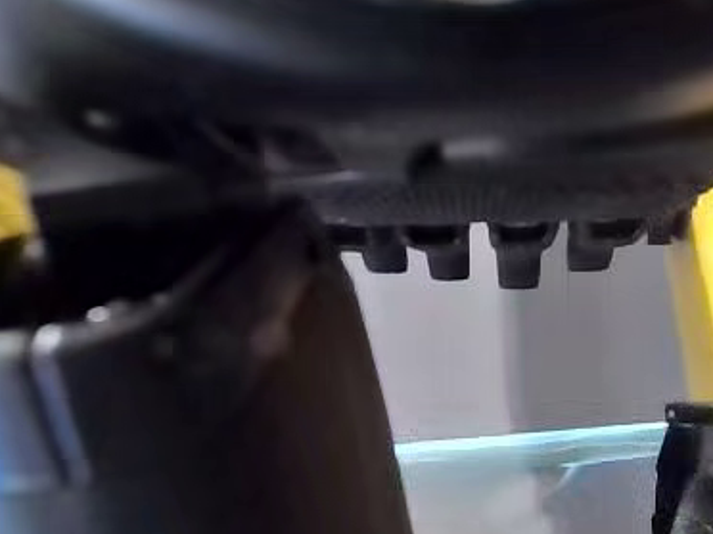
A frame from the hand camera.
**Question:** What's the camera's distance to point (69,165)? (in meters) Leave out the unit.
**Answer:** 0.064

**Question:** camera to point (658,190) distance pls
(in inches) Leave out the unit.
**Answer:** 2.6

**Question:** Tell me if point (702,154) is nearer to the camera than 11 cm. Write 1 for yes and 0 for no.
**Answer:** 1

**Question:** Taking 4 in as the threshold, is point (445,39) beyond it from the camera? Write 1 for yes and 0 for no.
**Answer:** 0

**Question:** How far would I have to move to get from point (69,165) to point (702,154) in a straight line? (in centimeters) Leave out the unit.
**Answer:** 6.7

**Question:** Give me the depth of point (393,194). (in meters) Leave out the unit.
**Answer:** 0.069

